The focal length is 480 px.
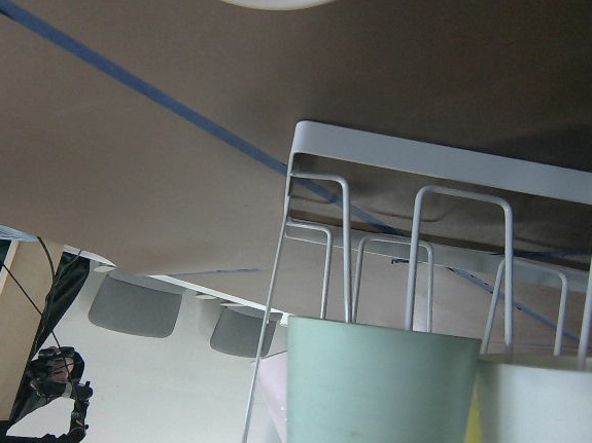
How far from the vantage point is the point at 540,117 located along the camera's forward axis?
0.171m

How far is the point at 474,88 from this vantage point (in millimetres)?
163

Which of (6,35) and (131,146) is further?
(131,146)

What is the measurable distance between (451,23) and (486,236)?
0.184 m

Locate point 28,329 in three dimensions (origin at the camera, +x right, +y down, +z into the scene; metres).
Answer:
(-0.593, 0.240, 1.053)

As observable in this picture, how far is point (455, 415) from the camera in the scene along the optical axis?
16.2cm

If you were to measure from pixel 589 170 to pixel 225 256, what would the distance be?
1.081 ft

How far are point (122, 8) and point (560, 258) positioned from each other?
28.4 centimetres

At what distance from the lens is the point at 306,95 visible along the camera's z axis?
0.604 ft

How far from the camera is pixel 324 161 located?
0.759 feet

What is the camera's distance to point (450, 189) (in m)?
0.217

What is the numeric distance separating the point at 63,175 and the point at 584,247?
33.0 centimetres

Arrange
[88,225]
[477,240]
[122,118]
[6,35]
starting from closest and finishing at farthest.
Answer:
1. [6,35]
2. [122,118]
3. [477,240]
4. [88,225]

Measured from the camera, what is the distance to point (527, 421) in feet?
0.541

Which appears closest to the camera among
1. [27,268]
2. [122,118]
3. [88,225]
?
[122,118]

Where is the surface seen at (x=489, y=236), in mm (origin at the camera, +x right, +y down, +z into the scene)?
(118, 9, 293)

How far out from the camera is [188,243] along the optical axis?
0.439m

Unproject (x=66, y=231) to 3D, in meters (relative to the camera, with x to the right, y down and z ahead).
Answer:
(-0.232, 0.010, 0.483)

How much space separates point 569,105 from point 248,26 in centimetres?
11.0

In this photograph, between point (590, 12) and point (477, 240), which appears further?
point (477, 240)

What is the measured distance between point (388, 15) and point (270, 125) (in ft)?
0.270

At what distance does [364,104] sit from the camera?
0.183 meters

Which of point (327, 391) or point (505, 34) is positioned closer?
point (505, 34)
